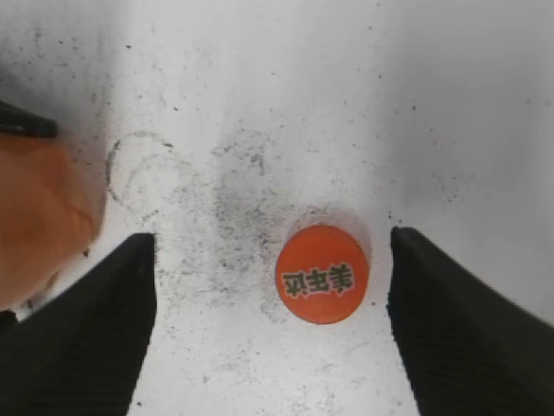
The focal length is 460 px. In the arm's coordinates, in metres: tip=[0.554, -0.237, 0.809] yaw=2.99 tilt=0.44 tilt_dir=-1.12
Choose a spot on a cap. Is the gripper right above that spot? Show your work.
Cap: at (322, 275)
Spot straight below the gripper: (289, 250)
Offset right in the image ≈ 0.010 m
Offset up in the image ≈ -0.007 m
Image right, in the arm's axes = (cos(yaw), sin(yaw)) = (cos(2.99), sin(2.99)) = (-0.989, 0.151)
Image up, in the arm's axes = (-sin(yaw), cos(yaw)) = (-0.151, -0.989)
Move = offset right * image right + offset up * image up = 0.010 * (-0.989, 0.151) + (-0.007) * (-0.151, -0.989) = (-0.009, 0.008) m
New position = tip + move = (0.554, -0.237) + (-0.009, 0.008) = (0.545, -0.229) m
Length of the move = sqrt((-0.009)^2 + 0.008^2) = 0.012 m
Lined up (within 0.02 m)? 0.012 < 0.02, so yes
